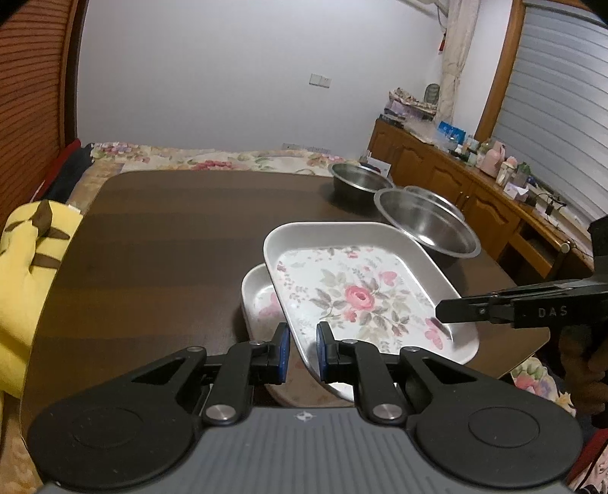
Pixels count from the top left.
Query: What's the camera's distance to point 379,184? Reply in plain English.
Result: The camera is 514 millimetres from point 379,184.
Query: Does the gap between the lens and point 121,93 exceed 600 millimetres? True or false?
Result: true
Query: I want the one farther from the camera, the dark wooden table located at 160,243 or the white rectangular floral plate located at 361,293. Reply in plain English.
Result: The dark wooden table is the farther one.
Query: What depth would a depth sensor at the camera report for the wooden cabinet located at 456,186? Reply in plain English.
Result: Estimated at 1465 millimetres.
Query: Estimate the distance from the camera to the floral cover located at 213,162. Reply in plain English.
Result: Approximately 1183 millimetres.
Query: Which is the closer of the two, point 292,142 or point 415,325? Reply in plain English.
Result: Point 415,325 is closer to the camera.
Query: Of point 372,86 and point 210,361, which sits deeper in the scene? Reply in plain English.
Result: Farther: point 372,86
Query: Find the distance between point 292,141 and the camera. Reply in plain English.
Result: Close to 2132 millimetres.
